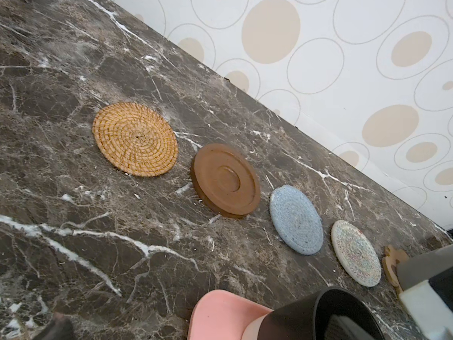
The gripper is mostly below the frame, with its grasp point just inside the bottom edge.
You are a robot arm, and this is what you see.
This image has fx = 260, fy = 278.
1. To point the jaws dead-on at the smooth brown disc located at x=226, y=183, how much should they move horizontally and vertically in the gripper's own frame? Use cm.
In the tool frame, pointing the fingers straight at the smooth brown disc located at x=226, y=183 calls for a shift of 3.8 cm to the right and 6.7 cm down.
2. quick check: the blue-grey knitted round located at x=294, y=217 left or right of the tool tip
Relative to my fingers, the blue-grey knitted round located at x=294, y=217 is on my right.
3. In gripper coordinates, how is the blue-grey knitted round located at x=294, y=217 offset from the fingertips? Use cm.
The hand-frame displacement from the fingertips to the blue-grey knitted round located at x=294, y=217 is 14.7 cm to the right, 12.7 cm down and 27.1 cm forward.
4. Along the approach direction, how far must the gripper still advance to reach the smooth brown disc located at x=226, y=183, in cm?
Projected onto the approach axis, the distance from the fingertips to the smooth brown disc located at x=226, y=183 comes to 25.9 cm.
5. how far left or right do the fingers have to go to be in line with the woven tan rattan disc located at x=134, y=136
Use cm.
Taken left-right from the claw, the woven tan rattan disc located at x=134, y=136 is located 7.9 cm to the left.
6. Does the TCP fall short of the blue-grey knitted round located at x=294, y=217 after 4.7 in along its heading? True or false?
true
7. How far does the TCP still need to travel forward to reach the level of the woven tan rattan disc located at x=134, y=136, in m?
The gripper's remaining advance to be level with the woven tan rattan disc located at x=134, y=136 is 0.251 m.
